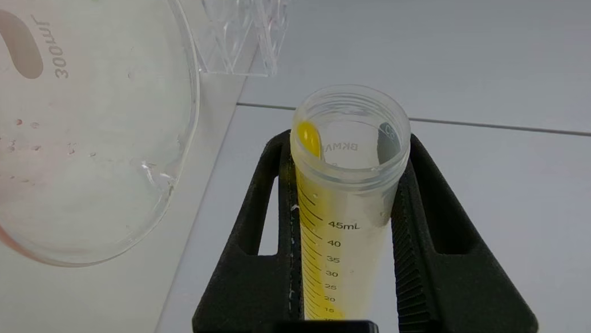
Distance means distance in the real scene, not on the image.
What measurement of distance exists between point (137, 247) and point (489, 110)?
0.368 m

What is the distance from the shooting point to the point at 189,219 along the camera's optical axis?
1.219ft

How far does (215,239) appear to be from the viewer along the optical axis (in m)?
0.367

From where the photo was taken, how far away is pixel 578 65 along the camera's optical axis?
1.310 feet

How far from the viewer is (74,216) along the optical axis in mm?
227

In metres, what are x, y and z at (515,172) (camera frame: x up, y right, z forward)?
(-0.006, 0.217, 0.354)

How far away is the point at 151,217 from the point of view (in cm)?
30.8

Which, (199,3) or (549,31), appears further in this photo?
(549,31)

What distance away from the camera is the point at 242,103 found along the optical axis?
1.483 feet

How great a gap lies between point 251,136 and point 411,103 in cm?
18.4

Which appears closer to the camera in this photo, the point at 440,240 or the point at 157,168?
the point at 440,240

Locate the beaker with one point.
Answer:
[57,106]

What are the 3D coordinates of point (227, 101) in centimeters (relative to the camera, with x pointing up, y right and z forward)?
(7.5, -7.7, 42.8)

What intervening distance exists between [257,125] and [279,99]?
0.043 m

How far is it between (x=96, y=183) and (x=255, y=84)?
260 mm

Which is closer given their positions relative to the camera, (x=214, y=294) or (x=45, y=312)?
(x=214, y=294)

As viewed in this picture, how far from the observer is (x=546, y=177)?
1.139 feet

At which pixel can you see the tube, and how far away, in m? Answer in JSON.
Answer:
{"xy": [343, 203], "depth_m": 0.142}

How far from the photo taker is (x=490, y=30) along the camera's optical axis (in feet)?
1.460
